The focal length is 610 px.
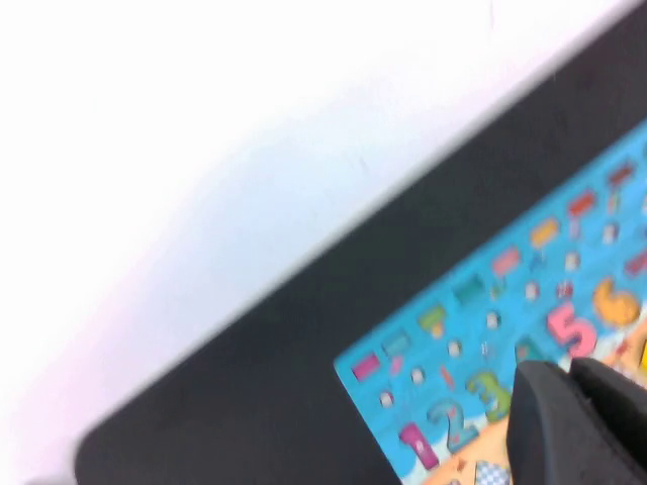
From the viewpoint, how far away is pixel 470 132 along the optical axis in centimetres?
62.3

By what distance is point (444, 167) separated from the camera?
0.610 metres

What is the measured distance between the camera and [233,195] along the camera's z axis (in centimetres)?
58.8

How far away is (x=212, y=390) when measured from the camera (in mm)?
603

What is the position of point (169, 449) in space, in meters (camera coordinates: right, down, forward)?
(-0.150, 0.193, 0.594)

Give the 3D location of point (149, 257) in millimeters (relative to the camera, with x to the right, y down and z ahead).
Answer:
(-170, 8, 595)

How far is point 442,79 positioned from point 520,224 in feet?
0.517

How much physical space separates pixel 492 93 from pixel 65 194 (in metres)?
0.413

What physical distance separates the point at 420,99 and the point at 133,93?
0.860ft

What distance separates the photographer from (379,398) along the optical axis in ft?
1.770

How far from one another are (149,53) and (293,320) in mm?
275

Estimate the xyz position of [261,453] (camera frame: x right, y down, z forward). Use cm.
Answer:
(-5.8, 18.5, 55.9)

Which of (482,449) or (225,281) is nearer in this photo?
(482,449)

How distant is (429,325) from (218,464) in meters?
0.231

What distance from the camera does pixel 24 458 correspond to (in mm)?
652

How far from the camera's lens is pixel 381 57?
1.863 ft

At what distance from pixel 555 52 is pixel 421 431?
38.4 cm

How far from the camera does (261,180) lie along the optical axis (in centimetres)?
58.8

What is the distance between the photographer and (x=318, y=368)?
0.574m
